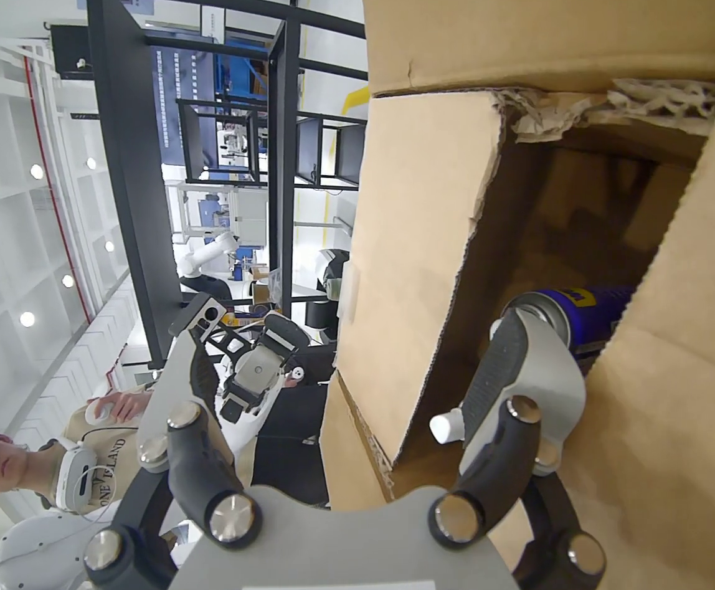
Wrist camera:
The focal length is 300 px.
Q: What's the z-distance of the point at x=317, y=470 from the camera in centimeters? Digits only.
A: 80.4
Q: Which is nearer to the camera, would you say: the point at x=78, y=24 or the point at x=552, y=487?
A: point at x=552, y=487
Q: Which one's further back, the point at x=235, y=2 or the point at x=520, y=420?
A: point at x=235, y=2
Q: please estimate depth for the point at x=514, y=418
Report lengths in centimeters. Digits only.
A: 6.8
Q: What's the distance to the point at x=316, y=501 from the camera position in centimeters? Digits only.
A: 81.1
